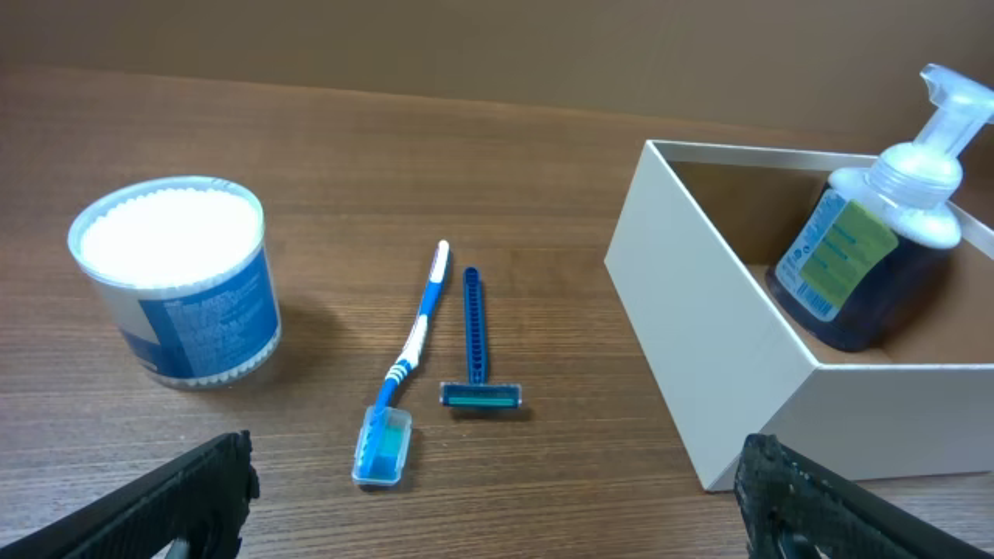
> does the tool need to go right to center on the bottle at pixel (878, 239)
Yes
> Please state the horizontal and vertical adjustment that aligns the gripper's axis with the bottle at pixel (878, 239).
Right: 23.2 centimetres / down: 3.9 centimetres
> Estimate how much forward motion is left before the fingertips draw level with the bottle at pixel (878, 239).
Roughly 21.4 centimetres
